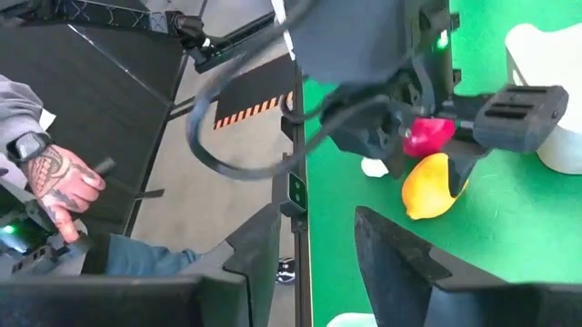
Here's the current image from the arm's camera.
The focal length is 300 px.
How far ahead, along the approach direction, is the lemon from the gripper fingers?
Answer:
15.8 cm.
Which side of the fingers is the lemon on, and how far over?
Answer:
12.0 cm right.
